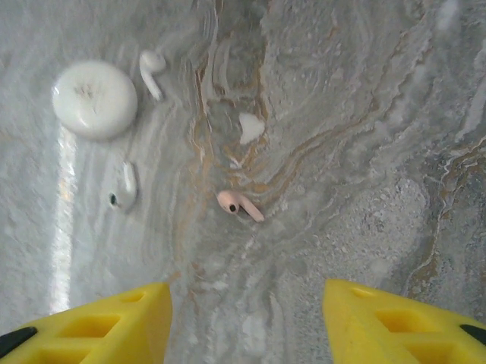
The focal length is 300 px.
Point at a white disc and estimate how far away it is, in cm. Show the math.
Pixel: (95, 102)
Endpoints: (65, 70), (124, 129)
Span in pixels = sqrt((124 - 65)^2 + (129 - 70)^2) = 83 px
Real span: about 4.9 cm
Distance from the camera = focal length * real span / span in pixels = 300 * 4.9 / 83 = 17.7 cm
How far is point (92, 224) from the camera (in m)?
0.19
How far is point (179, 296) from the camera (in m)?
0.18
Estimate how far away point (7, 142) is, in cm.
18.8
